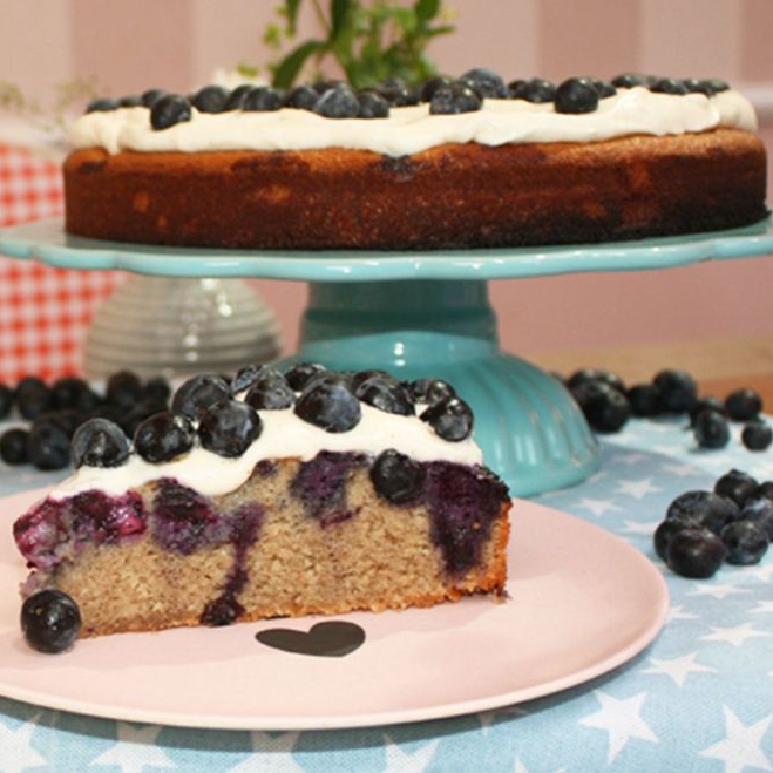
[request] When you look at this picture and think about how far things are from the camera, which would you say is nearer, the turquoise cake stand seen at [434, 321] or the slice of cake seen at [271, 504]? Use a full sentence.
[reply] Between the turquoise cake stand seen at [434, 321] and the slice of cake seen at [271, 504], the one more in the foreground is the slice of cake.
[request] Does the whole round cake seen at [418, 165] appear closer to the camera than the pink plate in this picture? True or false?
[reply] False
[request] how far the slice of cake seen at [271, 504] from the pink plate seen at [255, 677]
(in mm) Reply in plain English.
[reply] Straight-line distance, the slice of cake seen at [271, 504] to the pink plate seen at [255, 677]: 66mm.
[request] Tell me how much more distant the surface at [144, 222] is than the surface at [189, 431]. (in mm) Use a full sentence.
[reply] Taking the surface at [189, 431] as the reference, the surface at [144, 222] is farther away by 151mm.
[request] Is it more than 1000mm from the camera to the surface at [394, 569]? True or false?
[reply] False
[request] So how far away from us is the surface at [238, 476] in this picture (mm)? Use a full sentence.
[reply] As far as I can tell, the surface at [238, 476] is 607mm from the camera.
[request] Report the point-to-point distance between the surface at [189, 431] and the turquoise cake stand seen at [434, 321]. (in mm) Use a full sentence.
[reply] Between the surface at [189, 431] and the turquoise cake stand seen at [434, 321], the distance is 181mm.
